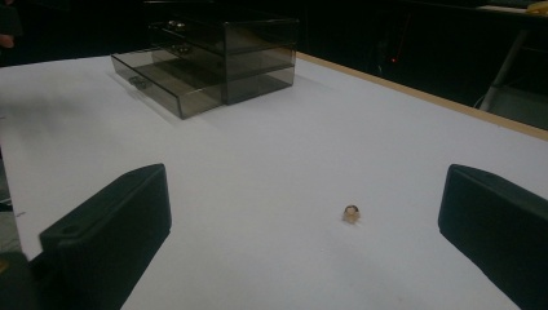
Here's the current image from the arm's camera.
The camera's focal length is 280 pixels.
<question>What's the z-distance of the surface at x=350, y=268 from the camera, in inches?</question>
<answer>about 7.3 in</answer>
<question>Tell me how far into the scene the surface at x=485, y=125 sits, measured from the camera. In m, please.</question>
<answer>about 0.372 m</answer>
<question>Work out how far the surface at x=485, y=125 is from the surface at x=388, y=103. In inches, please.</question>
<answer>about 5.0 in</answer>
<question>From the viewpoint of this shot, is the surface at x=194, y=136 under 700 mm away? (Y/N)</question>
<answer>Y</answer>
